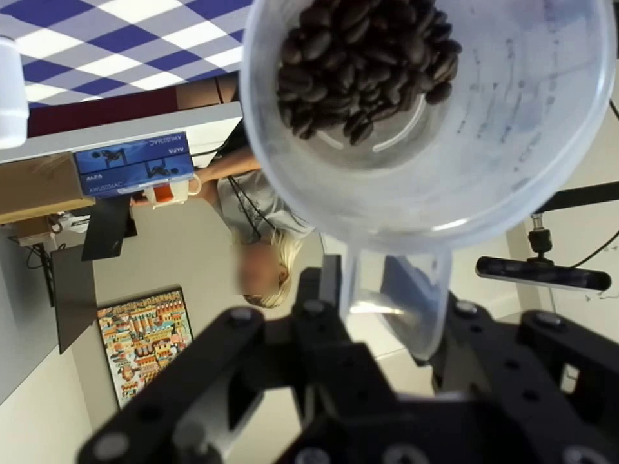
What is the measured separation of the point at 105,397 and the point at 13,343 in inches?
55.55

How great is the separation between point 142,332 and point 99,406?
2.020 ft

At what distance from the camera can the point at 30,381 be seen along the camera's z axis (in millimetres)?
2324

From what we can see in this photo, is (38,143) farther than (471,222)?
Yes

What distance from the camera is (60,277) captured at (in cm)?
235.3

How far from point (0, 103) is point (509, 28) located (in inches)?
12.55

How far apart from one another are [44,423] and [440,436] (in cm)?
289.0

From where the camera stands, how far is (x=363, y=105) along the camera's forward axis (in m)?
0.190

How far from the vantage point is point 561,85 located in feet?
0.500

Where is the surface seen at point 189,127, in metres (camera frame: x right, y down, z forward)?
(-0.208, -0.181, 0.806)

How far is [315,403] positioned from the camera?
10.2cm

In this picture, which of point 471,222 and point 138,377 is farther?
point 138,377

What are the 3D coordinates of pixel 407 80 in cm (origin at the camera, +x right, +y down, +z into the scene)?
(3.8, -5.9, 18.8)

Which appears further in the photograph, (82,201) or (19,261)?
(19,261)

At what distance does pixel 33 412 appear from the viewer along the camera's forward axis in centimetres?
229.7

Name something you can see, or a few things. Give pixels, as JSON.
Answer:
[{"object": "jar", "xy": [475, 168]}]

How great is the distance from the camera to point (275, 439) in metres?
3.869

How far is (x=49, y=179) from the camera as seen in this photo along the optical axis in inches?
31.13
